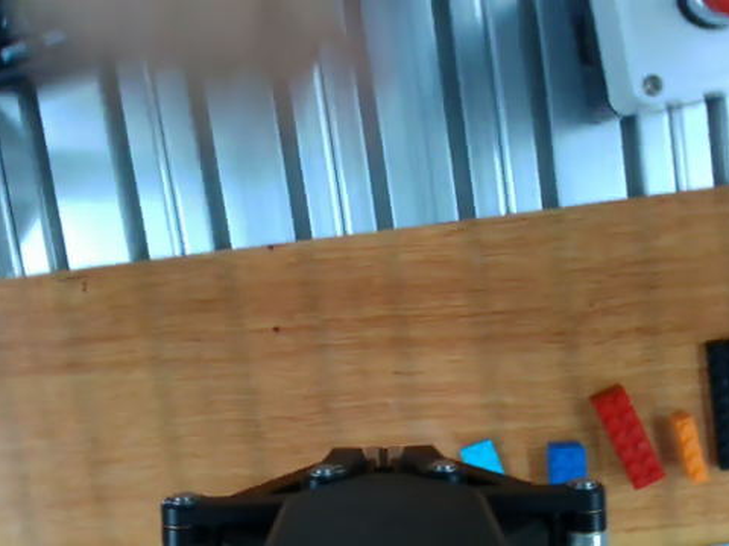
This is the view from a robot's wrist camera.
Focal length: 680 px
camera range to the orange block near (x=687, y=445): 12.6 in
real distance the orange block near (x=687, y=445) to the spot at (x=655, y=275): 3.2 in
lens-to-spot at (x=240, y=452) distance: 13.7 in
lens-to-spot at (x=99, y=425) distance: 13.8 in
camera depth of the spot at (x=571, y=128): 12.7 in
